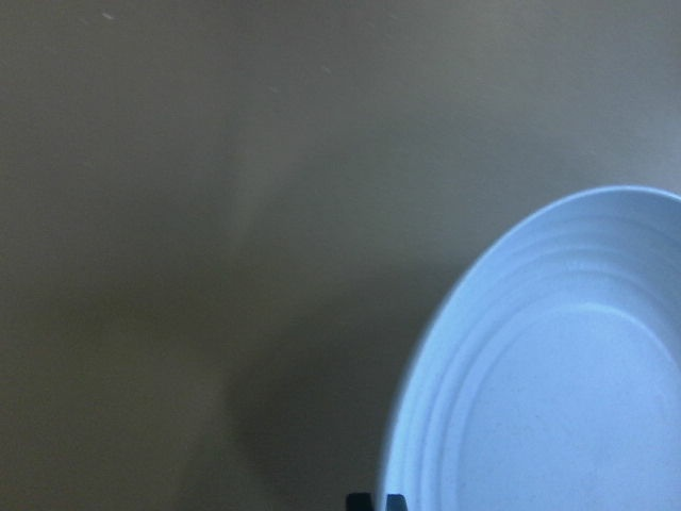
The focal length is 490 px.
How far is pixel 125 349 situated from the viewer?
193mm

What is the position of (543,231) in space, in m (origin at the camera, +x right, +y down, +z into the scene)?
(0.080, -0.011, 0.195)

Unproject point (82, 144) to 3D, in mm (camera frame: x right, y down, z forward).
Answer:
(-101, -44, 192)

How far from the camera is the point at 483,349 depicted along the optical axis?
0.653 ft

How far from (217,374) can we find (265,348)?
2.2 cm

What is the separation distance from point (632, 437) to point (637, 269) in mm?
75

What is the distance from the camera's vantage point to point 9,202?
186 mm

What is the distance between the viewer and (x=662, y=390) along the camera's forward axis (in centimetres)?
22.8

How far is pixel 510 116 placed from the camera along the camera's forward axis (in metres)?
0.24

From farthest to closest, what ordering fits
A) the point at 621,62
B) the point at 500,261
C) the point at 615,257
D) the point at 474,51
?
the point at 621,62 → the point at 474,51 → the point at 615,257 → the point at 500,261

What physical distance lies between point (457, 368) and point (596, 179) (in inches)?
5.47

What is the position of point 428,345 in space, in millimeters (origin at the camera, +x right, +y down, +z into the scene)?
(32, 32, 184)

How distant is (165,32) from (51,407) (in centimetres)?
15.4

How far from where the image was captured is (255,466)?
205mm

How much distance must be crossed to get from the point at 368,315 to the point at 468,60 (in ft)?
0.43

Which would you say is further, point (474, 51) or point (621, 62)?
point (621, 62)

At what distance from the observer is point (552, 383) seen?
0.692 ft

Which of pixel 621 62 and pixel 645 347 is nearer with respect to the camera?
pixel 645 347

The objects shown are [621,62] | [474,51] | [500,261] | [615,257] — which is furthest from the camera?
[621,62]

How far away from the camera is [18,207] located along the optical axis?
18.7cm

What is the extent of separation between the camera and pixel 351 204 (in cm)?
22.2

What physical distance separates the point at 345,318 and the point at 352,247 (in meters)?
0.03
